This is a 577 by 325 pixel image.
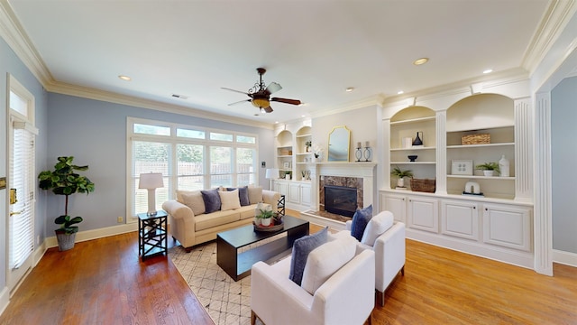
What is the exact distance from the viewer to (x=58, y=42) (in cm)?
233

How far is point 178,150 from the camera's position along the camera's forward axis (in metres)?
4.85

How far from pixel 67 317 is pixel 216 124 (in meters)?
4.46

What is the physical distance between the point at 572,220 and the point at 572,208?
6.5 inches

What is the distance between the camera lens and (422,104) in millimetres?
3830

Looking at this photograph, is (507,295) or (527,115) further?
(527,115)

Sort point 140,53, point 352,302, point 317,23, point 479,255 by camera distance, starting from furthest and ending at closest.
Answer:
point 479,255 > point 140,53 > point 317,23 > point 352,302

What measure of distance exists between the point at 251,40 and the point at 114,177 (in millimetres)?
3899

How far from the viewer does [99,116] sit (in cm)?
389

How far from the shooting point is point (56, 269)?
2.72m

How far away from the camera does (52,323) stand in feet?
6.07

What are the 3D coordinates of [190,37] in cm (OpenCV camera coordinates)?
(-107, -136, 220)

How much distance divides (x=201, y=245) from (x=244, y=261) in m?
1.15

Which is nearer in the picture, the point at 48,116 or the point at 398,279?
the point at 398,279

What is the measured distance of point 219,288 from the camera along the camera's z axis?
7.74 ft

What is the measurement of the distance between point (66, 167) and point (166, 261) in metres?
2.32

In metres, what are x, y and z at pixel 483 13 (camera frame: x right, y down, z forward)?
(1.80, -1.37, 1.86)

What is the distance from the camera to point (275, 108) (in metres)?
5.04

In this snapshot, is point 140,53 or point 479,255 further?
point 479,255

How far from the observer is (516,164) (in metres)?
3.01

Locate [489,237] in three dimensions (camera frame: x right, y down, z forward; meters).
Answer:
(3.08, 1.16, 3.11)

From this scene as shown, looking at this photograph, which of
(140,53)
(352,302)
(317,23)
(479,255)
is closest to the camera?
(352,302)

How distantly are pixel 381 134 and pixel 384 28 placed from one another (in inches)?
101
